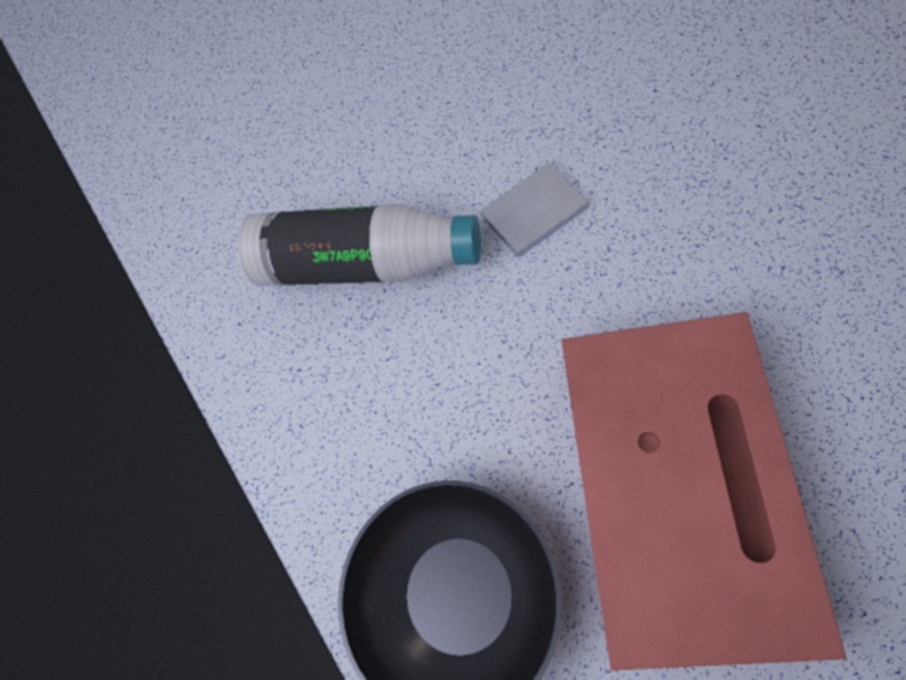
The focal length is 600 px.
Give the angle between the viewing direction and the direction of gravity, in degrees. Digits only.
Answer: 25
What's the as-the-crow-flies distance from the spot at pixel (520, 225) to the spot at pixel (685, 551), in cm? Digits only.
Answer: 21.1
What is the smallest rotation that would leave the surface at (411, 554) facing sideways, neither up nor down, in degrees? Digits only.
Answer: 60
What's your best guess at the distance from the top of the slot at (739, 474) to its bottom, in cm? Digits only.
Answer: 2.4
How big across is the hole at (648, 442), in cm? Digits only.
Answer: 1.0
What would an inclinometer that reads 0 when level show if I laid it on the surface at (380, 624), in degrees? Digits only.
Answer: 40
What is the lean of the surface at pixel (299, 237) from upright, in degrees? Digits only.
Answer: 75
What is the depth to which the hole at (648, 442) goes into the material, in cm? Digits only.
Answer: 0.6
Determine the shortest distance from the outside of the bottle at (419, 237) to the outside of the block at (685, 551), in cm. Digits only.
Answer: 7.7
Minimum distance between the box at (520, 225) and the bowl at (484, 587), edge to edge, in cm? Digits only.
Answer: 14.7
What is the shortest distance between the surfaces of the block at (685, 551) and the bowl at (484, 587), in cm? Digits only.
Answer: 1.7
